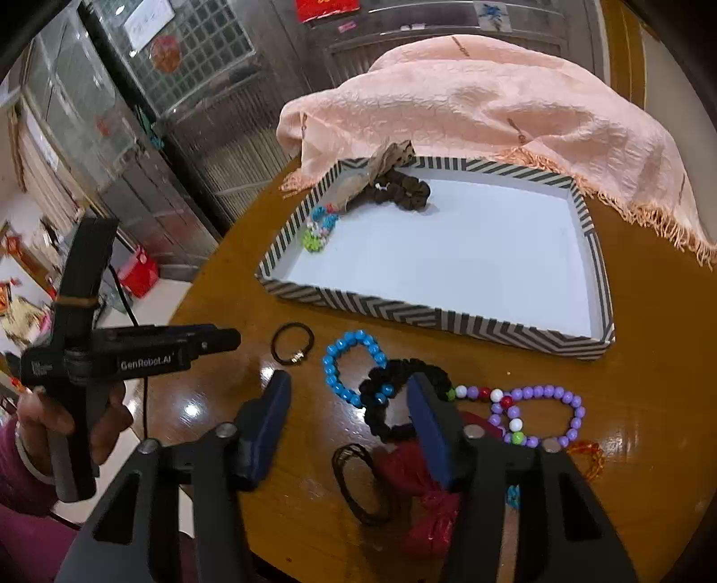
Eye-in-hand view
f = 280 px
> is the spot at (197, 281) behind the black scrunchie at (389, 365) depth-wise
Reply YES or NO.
YES.
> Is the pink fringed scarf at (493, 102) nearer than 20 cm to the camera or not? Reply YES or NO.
NO.
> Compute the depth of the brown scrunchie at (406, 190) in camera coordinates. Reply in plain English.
The depth at the brown scrunchie at (406, 190) is 28.6 cm.
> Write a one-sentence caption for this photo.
Bracelets and hair accessories lie on a shiny brown table around a striped tray, with a hand-held gripper at the left.
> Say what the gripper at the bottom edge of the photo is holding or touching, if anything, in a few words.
Nothing clearly held
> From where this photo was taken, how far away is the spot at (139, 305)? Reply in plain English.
The camera sees the spot at (139, 305) at a depth of 203.0 cm.
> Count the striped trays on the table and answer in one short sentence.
There is one striped tray on the table.
